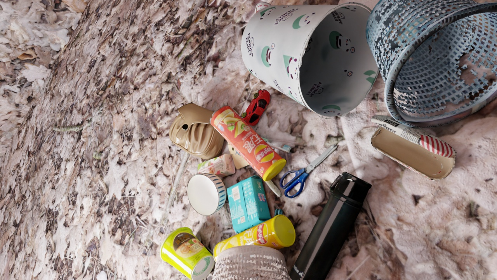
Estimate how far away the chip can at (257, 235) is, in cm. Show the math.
Opposite edges: (213, 250), (295, 230)
Actual span across the line of sight: about 19.8 cm
Span in the image = sqrt((295 - 213)^2 + (250 - 230)^2) = 84 px
Focal length: about 360 px
Distance from the camera = focal length * actual span / span in the image = 360 * 19.8 / 84 = 84.9 cm
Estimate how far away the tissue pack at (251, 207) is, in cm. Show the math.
Opposite edges: (241, 180), (252, 227)
Actual span across the line of sight: about 12.0 cm
Span in the image = sqrt((252 - 241)^2 + (227 - 180)^2) = 48 px
Distance from the camera = focal length * actual span / span in the image = 360 * 12.0 / 48 = 90.0 cm
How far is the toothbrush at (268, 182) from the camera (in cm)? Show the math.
Opposite edges: (233, 155), (281, 196)
Actual span across the line of sight: about 16.1 cm
Span in the image = sqrt((281 - 233)^2 + (196 - 155)^2) = 63 px
Distance from the camera = focal length * actual span / span in the image = 360 * 16.1 / 63 = 92.0 cm
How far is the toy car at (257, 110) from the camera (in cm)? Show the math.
Opposite edges: (267, 90), (246, 123)
Actual span across the line of sight: about 10.5 cm
Span in the image = sqrt((267 - 246)^2 + (123 - 90)^2) = 39 px
Distance from the camera = focal length * actual span / span in the image = 360 * 10.5 / 39 = 96.9 cm
